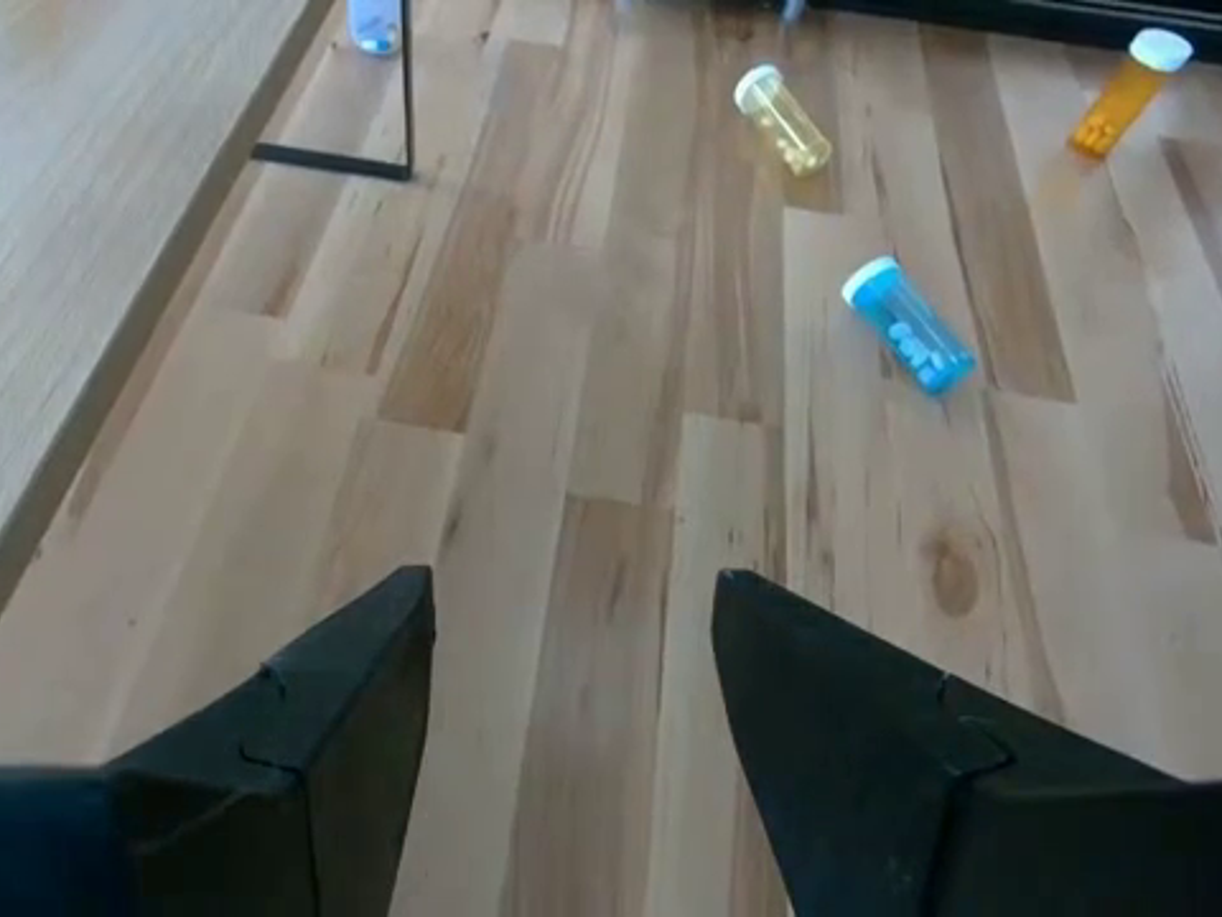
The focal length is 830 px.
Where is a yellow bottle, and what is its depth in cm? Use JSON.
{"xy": [767, 103], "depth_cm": 44.9}
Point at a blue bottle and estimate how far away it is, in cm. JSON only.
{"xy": [884, 301], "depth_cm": 37.5}
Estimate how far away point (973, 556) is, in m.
0.32
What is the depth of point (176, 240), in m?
0.19
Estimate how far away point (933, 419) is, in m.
0.36
